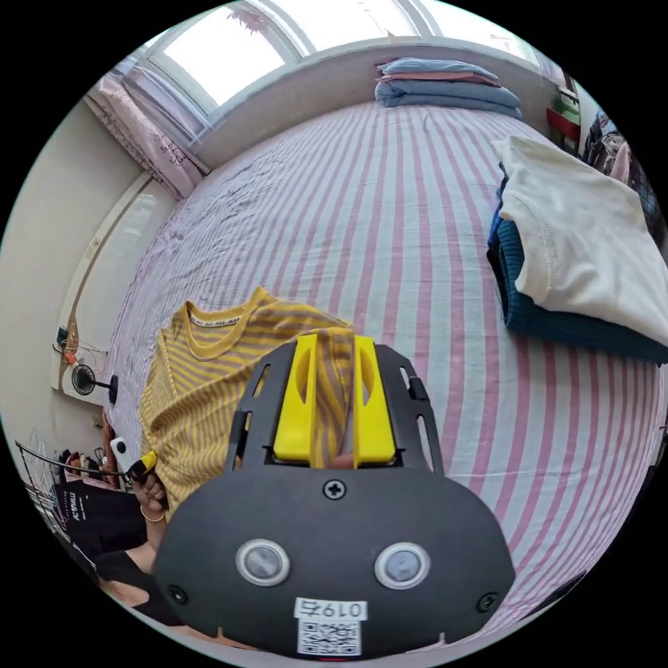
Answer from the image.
Prompt: Pick the farther one: the spot at pixel (191, 445) or the spot at pixel (224, 209).
Response: spot at pixel (224, 209)

Prompt: How far from the camera would you say the spot at pixel (329, 259) is in metres? Just the number.
Response: 0.33

Prompt: Report the depth value at the spot at pixel (406, 305). (Unit: metres) Just the number.
Response: 0.25

Prompt: farther from camera: the spot at pixel (473, 204) or the spot at pixel (489, 410)?
Response: spot at pixel (473, 204)

Prompt: What's the as-the-crow-flies distance from the spot at pixel (473, 204) to the spot at pixel (191, 445) in metres? Just the number.
Response: 0.77

Prompt: Work out how far the spot at pixel (434, 211) is from the camera's viewpoint. (Unit: metres) Just the number.
Response: 0.28

Prompt: If you measured straight from the spot at pixel (329, 259) to the spot at pixel (489, 410) with a ruler, what would you get in metres? Just the number.
Response: 0.33

Prompt: Q: distance between the spot at pixel (434, 211) and the spot at pixel (224, 209) in metres? Just the number.
Response: 0.85

